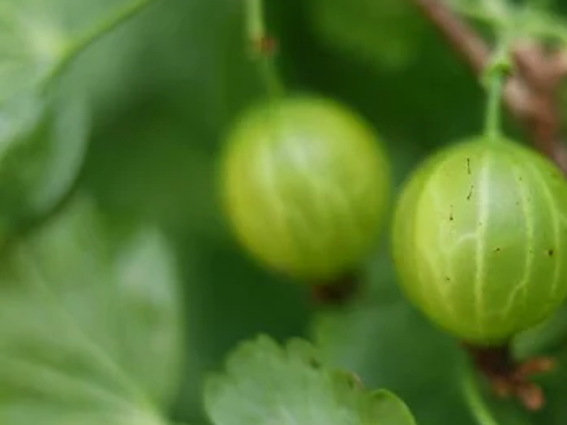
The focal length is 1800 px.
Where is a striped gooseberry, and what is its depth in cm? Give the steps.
Location: (487, 240)
Endpoints: (486, 344), (487, 137)
Size in pixels = sqrt((487 - 486)**2 + (344 - 137)**2) = 207 px
True size ~ 1.6 cm
Distance = focal length * true size / size in pixels = 1800 * 1.6 / 207 = 13.9 cm
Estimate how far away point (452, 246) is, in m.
0.137
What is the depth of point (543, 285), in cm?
14.0
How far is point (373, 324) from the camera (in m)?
0.162
